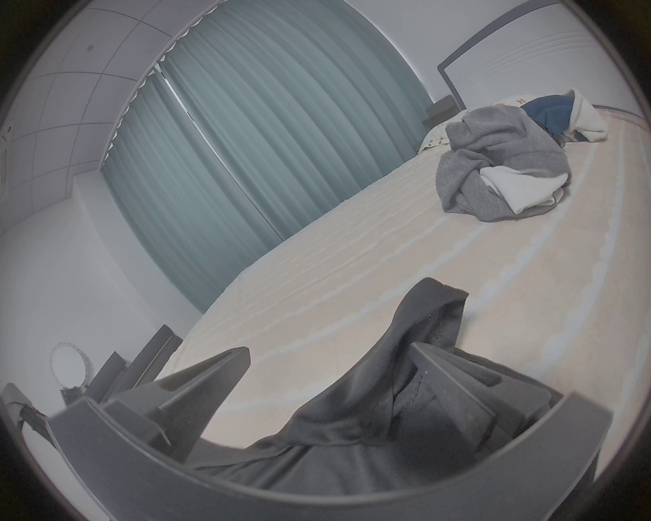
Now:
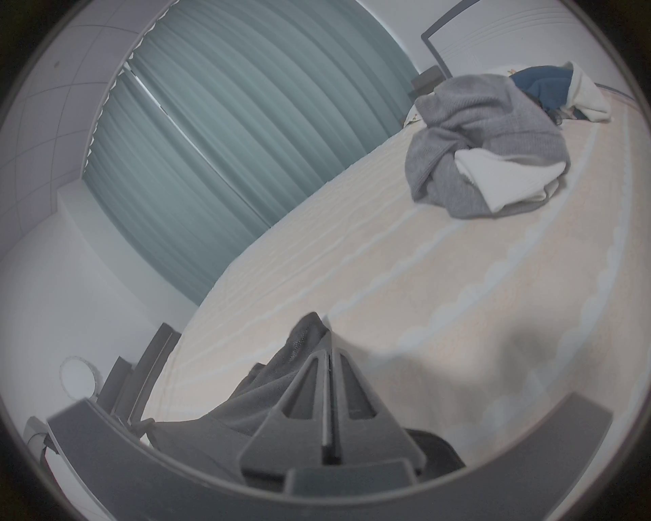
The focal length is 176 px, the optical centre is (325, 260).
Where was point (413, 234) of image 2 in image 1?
[449, 235]
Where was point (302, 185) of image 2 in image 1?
[318, 203]
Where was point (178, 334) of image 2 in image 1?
[178, 337]
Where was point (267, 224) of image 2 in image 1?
[280, 237]
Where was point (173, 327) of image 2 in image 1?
[173, 330]
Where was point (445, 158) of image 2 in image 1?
[472, 174]
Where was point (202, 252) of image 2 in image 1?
[213, 259]
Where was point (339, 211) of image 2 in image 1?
[367, 222]
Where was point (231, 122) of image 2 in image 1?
[255, 136]
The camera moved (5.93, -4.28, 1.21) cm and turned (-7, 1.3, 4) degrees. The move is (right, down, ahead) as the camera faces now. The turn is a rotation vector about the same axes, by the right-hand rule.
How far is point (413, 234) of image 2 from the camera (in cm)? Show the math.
Same point in image 1: (449, 235)
Lens distortion: too large to triangulate
Estimated depth ≈ 20.2 cm
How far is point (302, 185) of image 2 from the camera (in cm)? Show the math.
Same point in image 1: (318, 203)
Lens distortion: small
Corrected for the turn = (318, 203) rotated by (7, -1.3, -4) degrees = (309, 179)
Shift in x = 309 - 302 = 7 px, too small to triangulate
Estimated depth ≈ 128.5 cm
